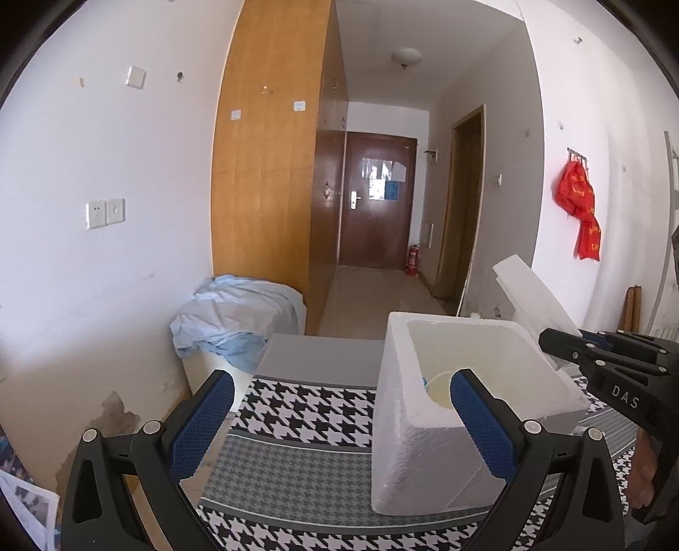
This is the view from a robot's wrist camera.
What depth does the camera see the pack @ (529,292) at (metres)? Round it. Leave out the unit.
0.2
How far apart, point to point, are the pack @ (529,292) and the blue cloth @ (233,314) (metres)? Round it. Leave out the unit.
1.1
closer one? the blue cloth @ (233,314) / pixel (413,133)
blue cloth @ (233,314)
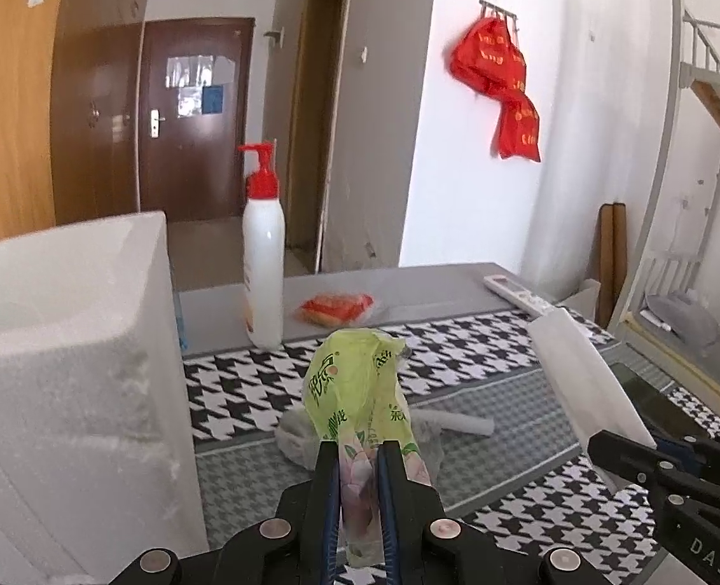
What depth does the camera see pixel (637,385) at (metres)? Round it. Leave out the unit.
0.4
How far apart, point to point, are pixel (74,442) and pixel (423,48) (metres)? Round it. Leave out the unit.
1.5
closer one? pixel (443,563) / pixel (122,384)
pixel (443,563)
